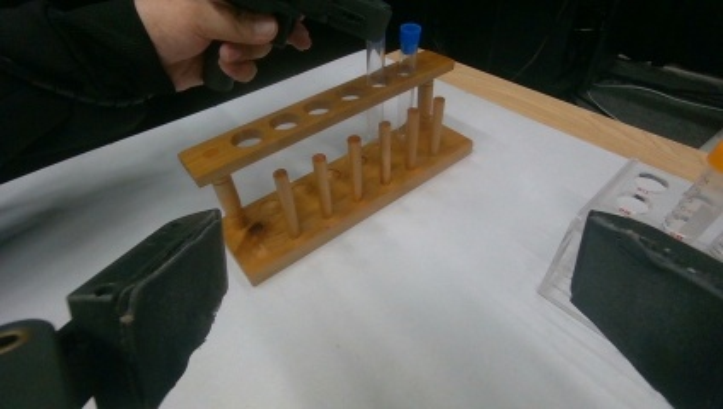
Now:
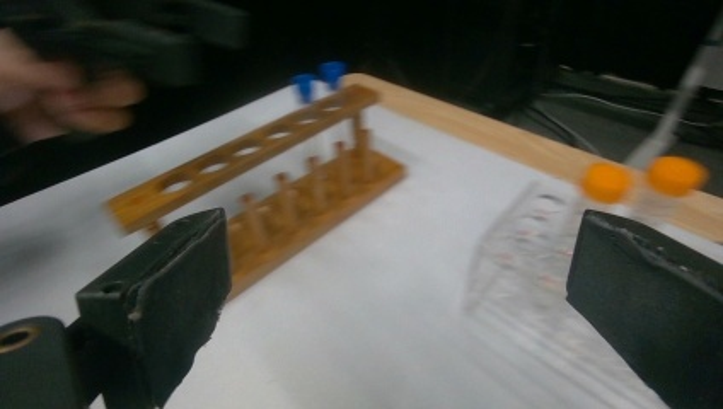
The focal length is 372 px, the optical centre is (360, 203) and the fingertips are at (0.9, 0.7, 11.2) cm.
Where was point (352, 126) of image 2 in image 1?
[418, 96]
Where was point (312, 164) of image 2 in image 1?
[384, 129]
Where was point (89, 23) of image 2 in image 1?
out of view
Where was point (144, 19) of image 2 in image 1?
out of view
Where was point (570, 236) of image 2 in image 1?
[677, 217]
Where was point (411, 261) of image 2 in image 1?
[480, 238]
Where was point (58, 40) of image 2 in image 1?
out of view
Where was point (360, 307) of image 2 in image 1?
[426, 281]
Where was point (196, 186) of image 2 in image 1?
[270, 143]
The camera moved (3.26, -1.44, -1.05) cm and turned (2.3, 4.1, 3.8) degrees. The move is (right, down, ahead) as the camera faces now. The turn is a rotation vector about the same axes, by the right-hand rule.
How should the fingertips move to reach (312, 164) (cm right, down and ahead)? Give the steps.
Same point in image 1: (384, 129)
Lens distortion: small
Corrected for the turn = (384, 129) rotated by (-2.3, -4.1, -3.8) degrees = (353, 144)
Disparity in x = 353 − 312 = 41 px
Pixels from centre = 353 − 360 = -7 px
Depth = (focal length × move right − pixels from centre × move ahead) ÷ disparity = (372 × 3.26 − (-7) × (-1.05)) ÷ 41 = (1212.72 − 7.35) ÷ 41 = 1205.37 ÷ 41 = 29.4 cm
Right of the camera = (x − centre x) × depth ÷ focal length = (312 − 360) × 29.4 ÷ 372 = -3.8 cm
Down from the camera = (y − centre y) × depth ÷ focal length = (164 − 203) × 29.4 ÷ 372 = -3.1 cm
From the fingertips = (right, down, depth) − fingertips = (-3.8, -3.1, 29.4) − (0.9, 0.7, 11.2) = (-4.7, -3.8, 18.2) cm
Is that point where the fingertips would close? no
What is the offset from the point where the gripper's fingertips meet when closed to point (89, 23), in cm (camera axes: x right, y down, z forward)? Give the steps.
Same point in image 1: out of view, so can't triangulate
Estimated depth ≈ 18.6 cm
Right of the camera ≈ -13.7 cm
Down from the camera ≈ -9.1 cm
From the fingertips = (right, down, depth) − fingertips = (-13.7, -9.1, 18.6) − (0.9, 0.7, 11.2) = (-14.6, -9.8, 7.4) cm
Is that point where the fingertips would close? no
